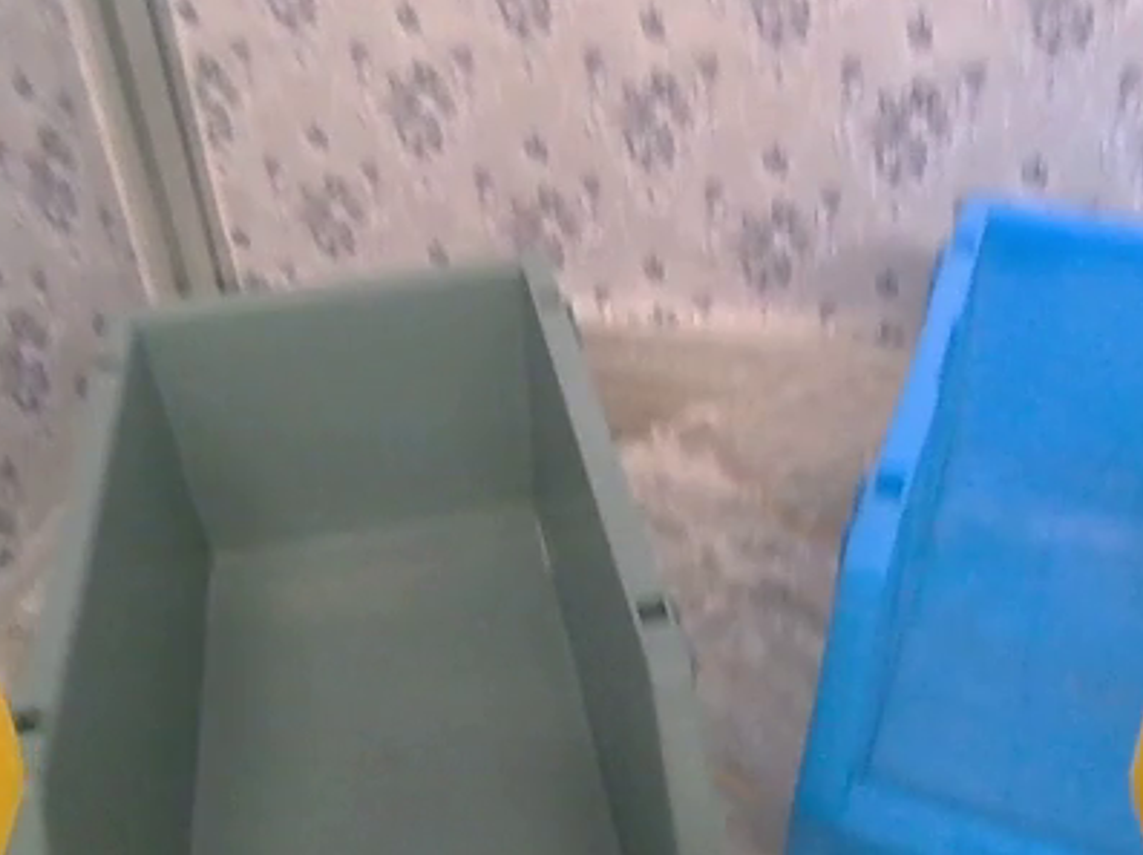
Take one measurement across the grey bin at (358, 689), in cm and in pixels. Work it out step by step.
Real size: about 15.2 cm
Opposite edges: (44, 634), (680, 634)
Apparent size = 680 - 44 = 636 px
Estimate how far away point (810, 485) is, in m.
0.465
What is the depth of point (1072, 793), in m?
0.344
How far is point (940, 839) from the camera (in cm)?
27.6
